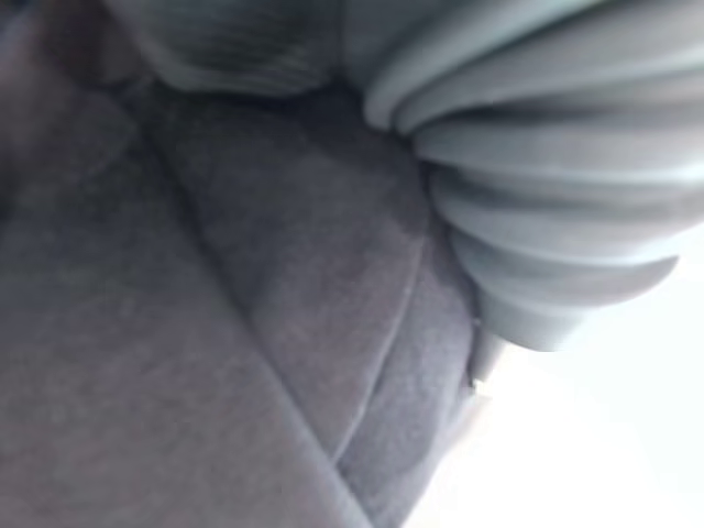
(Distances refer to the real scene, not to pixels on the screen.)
Please determine how far apart pixel (244, 438) and pixel (102, 395) are. Tell me briefly.
Answer:
Just about 4.2 centimeters.
How far back from the lens is pixel (102, 395)? Tell me briefly.
Answer:
I'd say 9.4 centimeters.
I need the actual distance from pixel (629, 160) to pixel (143, 361), not the on-screen one. Tell me briefly.
Answer:
Somewhere around 15.6 centimeters.
How much distance lies between pixel (220, 394) and pixel (151, 360), point to point? Tell me briefly.
Answer:
approx 2.3 centimeters
